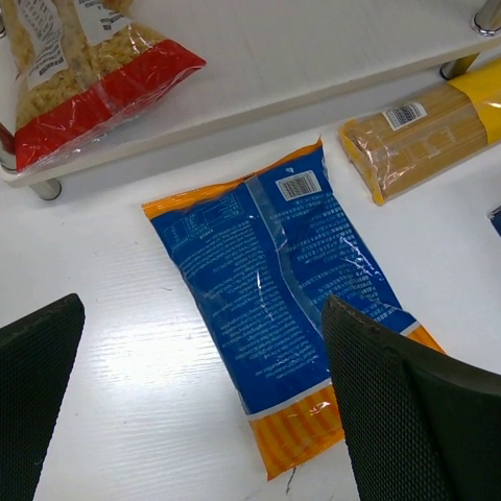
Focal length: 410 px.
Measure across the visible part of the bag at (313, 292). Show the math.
Real size: about 16.6 cm
Endpoints: (213, 339), (376, 263)
Size in the image = sqrt((376 - 213)^2 + (339 - 263)^2) = 180 px
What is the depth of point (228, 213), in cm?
36.1
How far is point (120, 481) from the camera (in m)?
0.35
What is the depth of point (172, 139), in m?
0.38
